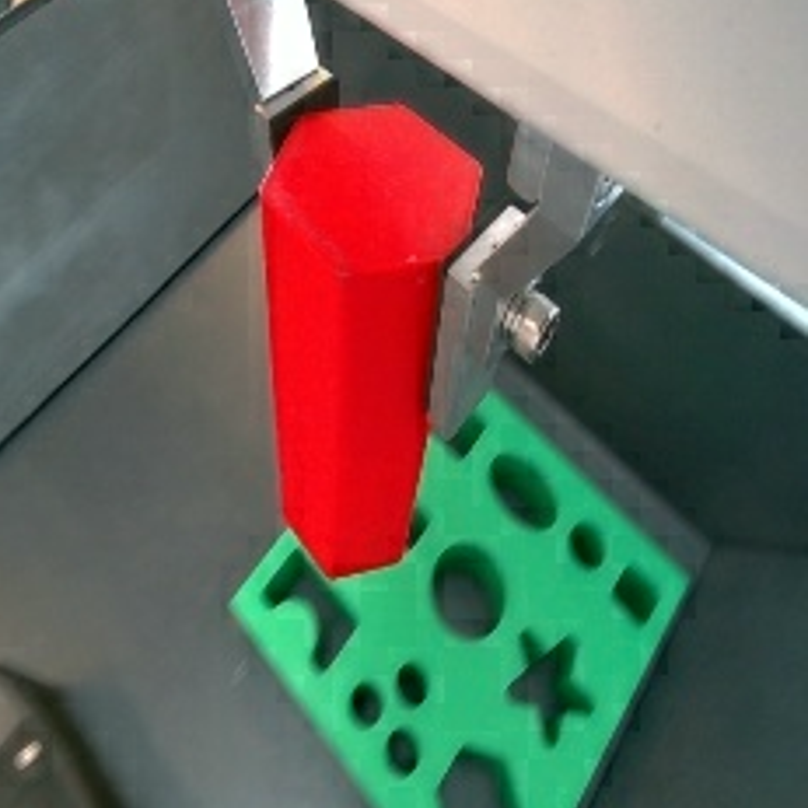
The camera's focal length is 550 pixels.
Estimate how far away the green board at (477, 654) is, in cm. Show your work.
Real span ≈ 24.4 cm
Opposite edges: (340, 755), (642, 535)
Span in the image = sqrt((642 - 340)^2 + (755 - 535)^2) = 374 px
Distance from the camera = focal length * real span / span in the image = 550 * 24.4 / 374 = 35.9 cm
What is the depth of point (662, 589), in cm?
38.0
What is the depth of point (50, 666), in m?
0.419
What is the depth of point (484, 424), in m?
0.431
